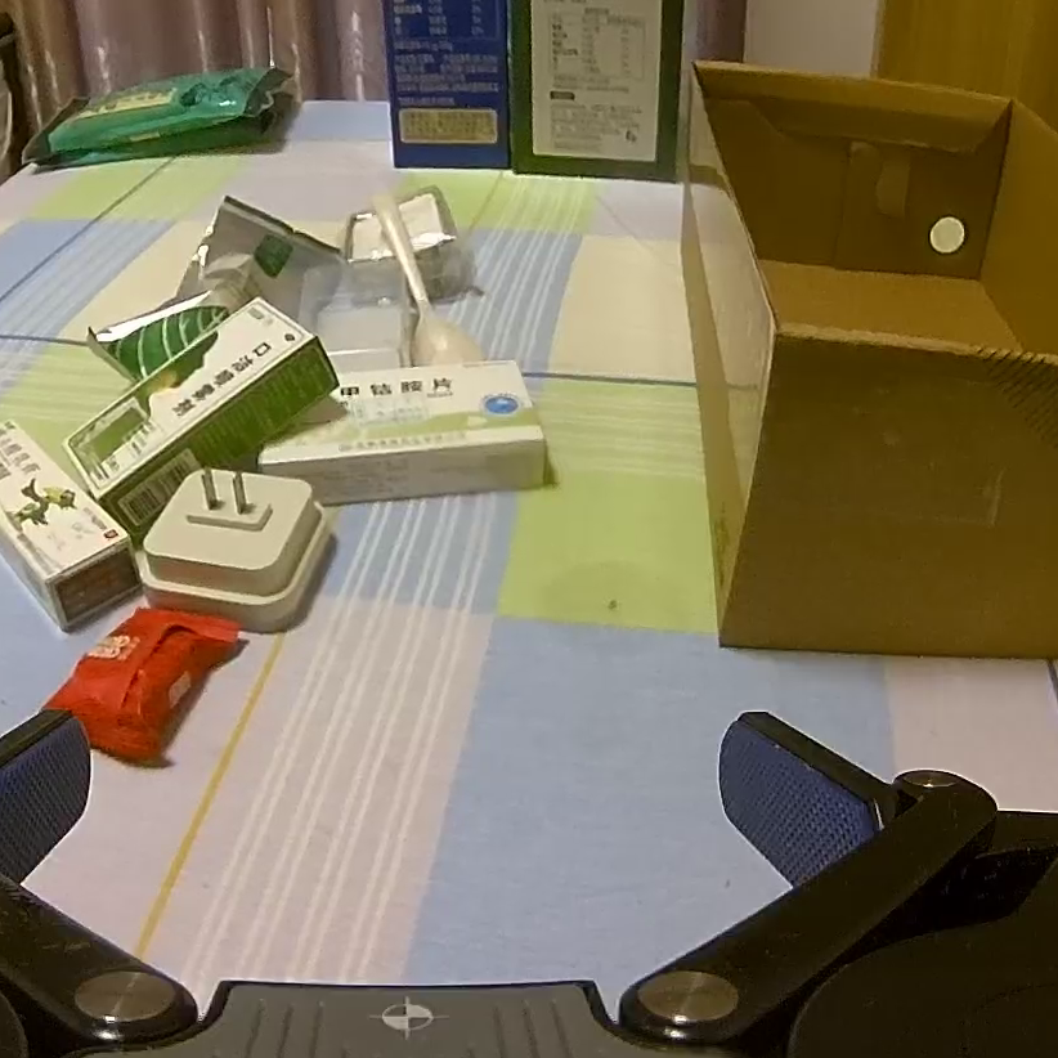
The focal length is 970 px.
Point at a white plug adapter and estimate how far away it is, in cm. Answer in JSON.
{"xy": [232, 542], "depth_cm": 35.4}
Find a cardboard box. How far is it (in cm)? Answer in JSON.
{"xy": [990, 420], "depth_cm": 25.3}
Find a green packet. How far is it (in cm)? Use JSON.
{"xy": [225, 106], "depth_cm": 75.0}
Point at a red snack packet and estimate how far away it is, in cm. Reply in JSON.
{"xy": [139, 676], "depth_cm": 31.2}
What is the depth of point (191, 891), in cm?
26.9
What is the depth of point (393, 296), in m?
0.532
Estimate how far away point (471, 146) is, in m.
0.701
